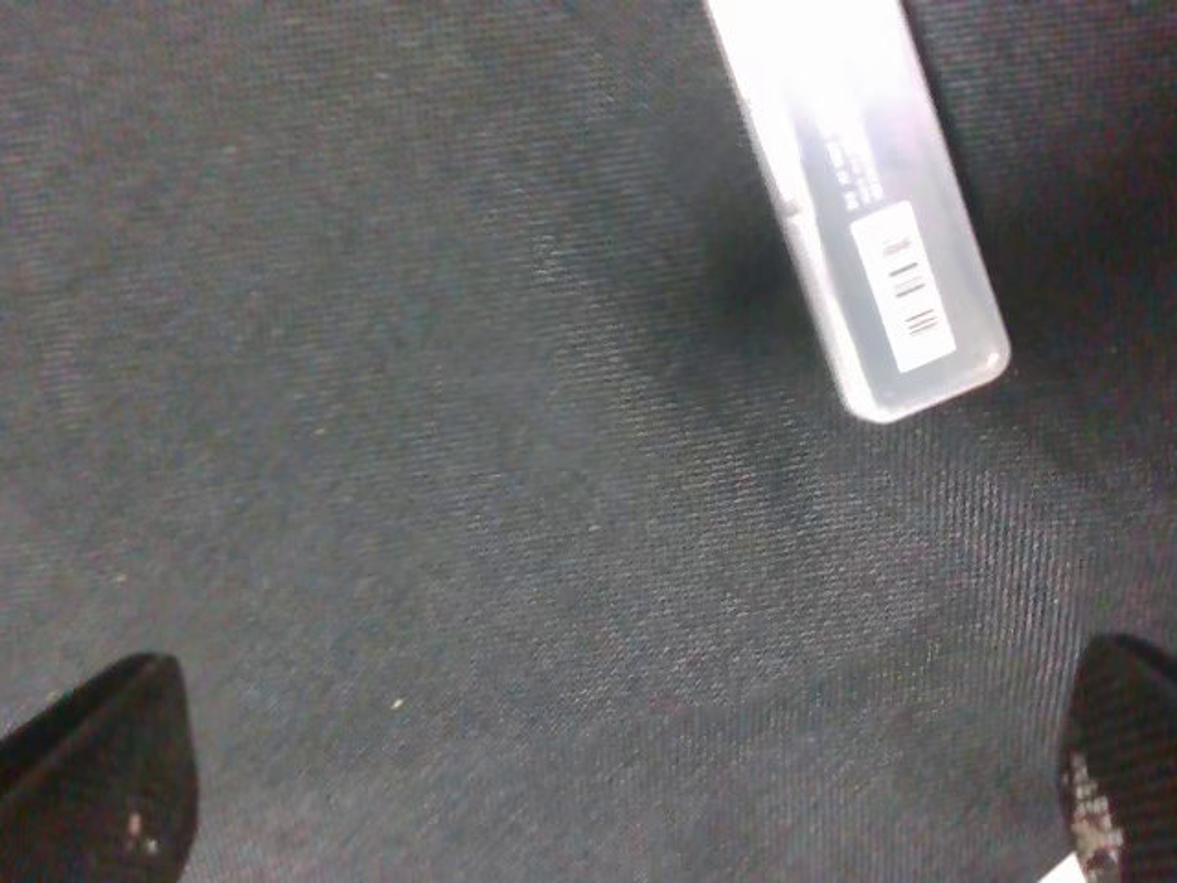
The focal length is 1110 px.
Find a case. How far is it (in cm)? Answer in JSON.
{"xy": [857, 205], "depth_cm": 23.4}
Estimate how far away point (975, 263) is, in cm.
24.0
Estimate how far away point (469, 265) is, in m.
0.24
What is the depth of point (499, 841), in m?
0.28
